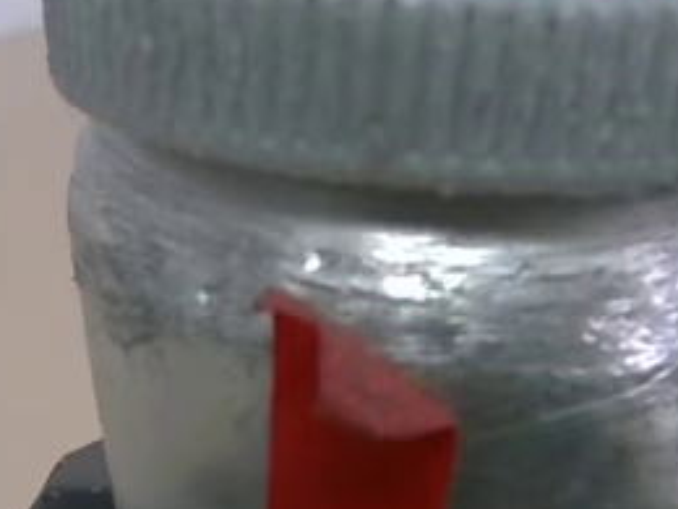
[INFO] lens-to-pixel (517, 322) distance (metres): 0.05
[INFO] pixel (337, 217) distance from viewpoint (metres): 0.05
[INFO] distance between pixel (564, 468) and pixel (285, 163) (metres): 0.02
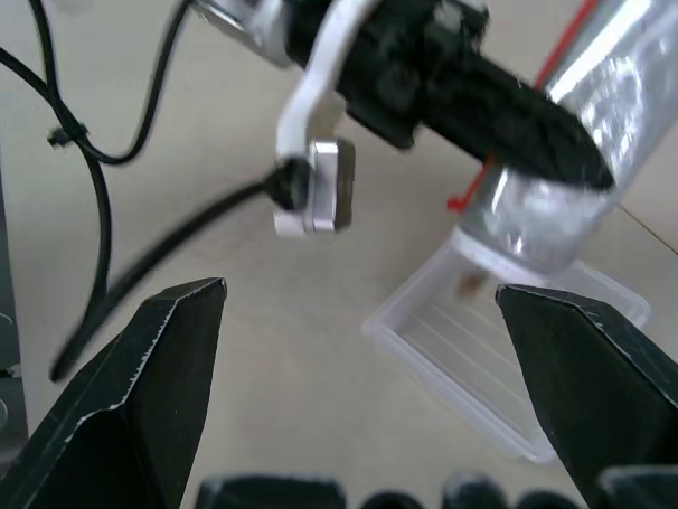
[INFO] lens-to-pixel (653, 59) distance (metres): 0.16
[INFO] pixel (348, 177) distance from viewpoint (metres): 0.19
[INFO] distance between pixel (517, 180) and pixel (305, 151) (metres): 0.08
